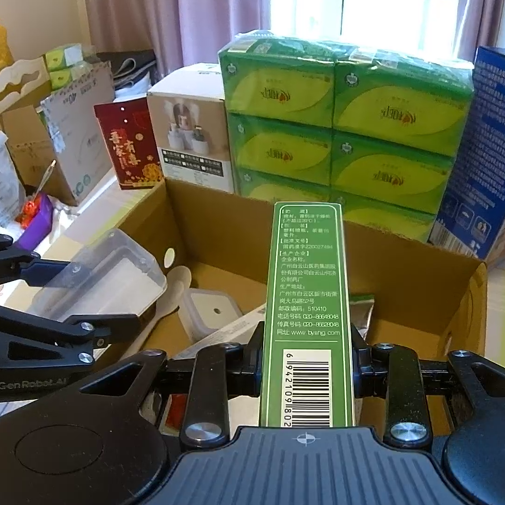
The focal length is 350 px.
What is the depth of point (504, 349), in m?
0.35
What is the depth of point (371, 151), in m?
0.36
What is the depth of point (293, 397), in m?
0.09
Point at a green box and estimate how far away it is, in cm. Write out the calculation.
Location: (309, 311)
Edge pixels: (266, 314), (349, 314)
Size in pixels = 349 - 266 = 83 px
True size: about 2.7 cm
Distance from the camera = focal length * true size / size in pixels = 350 * 2.7 / 83 = 11.4 cm
